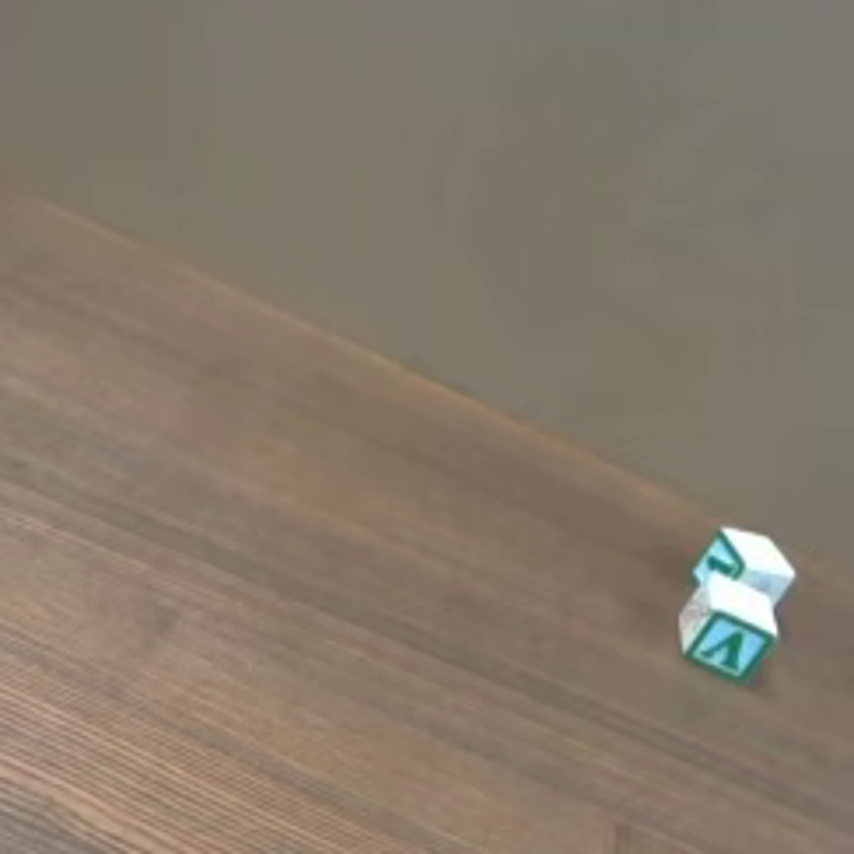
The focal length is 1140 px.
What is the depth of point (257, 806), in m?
0.330
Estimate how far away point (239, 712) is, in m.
0.359
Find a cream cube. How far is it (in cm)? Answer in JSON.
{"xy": [740, 558], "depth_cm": 53.4}
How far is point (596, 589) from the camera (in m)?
0.514
